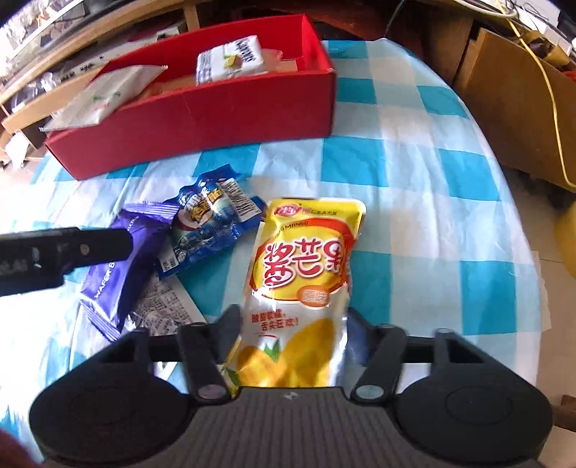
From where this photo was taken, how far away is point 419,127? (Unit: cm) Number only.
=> 22.4
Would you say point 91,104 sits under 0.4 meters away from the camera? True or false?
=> True.
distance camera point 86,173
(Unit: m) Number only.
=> 0.221
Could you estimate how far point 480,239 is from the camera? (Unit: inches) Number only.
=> 6.8
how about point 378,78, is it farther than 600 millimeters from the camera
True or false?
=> False.
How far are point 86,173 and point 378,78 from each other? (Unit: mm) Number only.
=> 351
